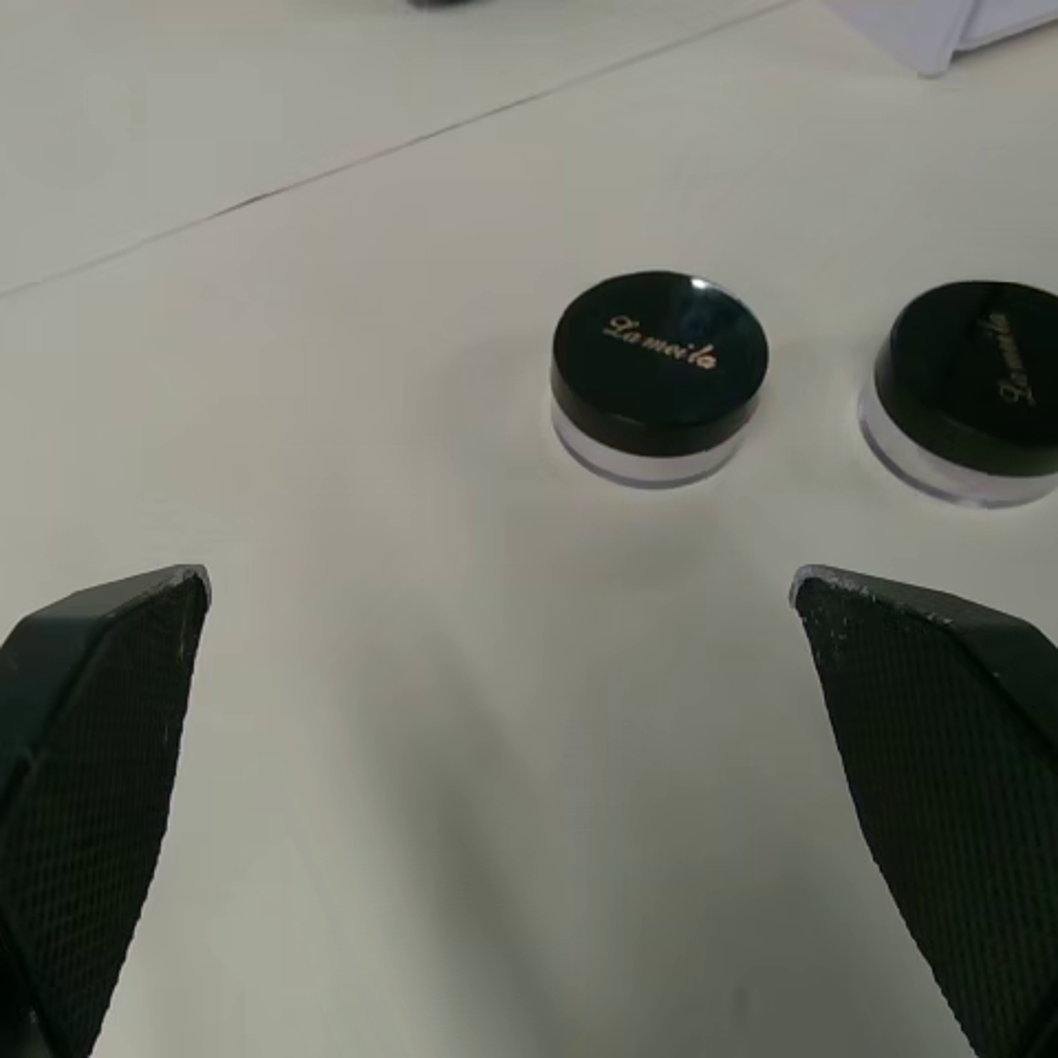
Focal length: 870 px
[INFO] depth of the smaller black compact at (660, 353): 22 cm.
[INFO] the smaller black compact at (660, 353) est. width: 5 cm.
